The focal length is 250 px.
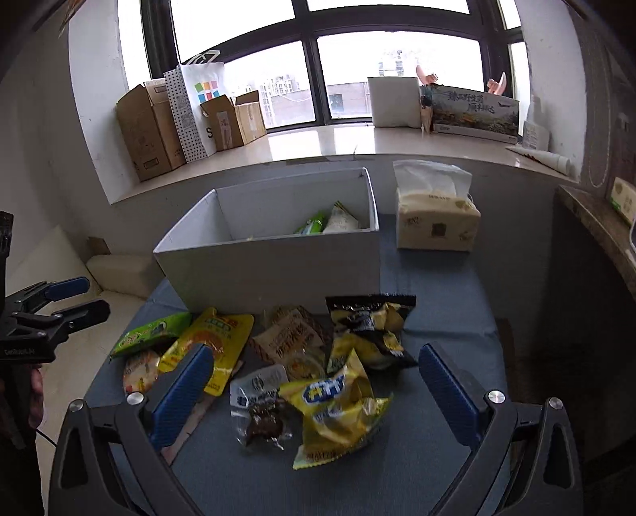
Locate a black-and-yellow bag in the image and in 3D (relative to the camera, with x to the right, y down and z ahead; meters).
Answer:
[374,325], at (0.056, 0.065, 0.230)

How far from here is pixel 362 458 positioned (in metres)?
0.164

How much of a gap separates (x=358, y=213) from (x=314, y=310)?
0.201 m

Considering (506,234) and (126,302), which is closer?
(506,234)

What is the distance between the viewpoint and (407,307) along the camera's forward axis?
0.852 feet

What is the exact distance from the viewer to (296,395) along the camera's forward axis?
0.601 ft

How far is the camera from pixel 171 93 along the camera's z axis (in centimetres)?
63.0

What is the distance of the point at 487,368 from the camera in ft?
0.671

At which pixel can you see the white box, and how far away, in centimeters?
(274,270), 27.2 centimeters

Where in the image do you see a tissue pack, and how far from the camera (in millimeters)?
[436, 221], 344 millimeters

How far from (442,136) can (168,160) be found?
0.908 m

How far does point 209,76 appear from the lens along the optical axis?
71.8 centimetres

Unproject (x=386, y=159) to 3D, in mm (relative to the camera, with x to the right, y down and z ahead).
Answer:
(131, -190, 435)

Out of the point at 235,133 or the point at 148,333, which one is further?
the point at 235,133

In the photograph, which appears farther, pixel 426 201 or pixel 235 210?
pixel 235 210

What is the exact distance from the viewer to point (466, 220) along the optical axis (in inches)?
12.85

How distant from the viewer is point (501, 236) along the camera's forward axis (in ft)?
1.458

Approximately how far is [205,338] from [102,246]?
1.148 m

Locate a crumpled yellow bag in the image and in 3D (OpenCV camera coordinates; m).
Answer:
(339, 414), at (0.017, 0.119, 0.160)

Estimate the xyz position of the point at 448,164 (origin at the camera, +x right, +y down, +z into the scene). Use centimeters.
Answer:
(25.0, -18.3, 40.1)

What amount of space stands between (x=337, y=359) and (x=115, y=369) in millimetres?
351
